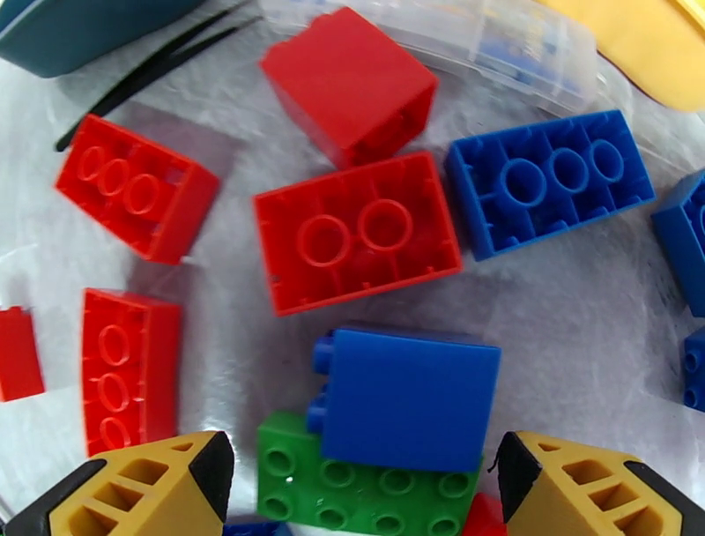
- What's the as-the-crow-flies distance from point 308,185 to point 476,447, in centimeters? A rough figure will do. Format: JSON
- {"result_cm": 8}
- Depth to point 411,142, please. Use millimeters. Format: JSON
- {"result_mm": 114}
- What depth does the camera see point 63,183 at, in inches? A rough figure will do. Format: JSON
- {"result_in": 4}
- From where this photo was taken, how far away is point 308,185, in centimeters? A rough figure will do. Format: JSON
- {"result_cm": 9}
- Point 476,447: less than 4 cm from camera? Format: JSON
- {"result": false}
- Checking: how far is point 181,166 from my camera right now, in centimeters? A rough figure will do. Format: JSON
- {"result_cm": 10}
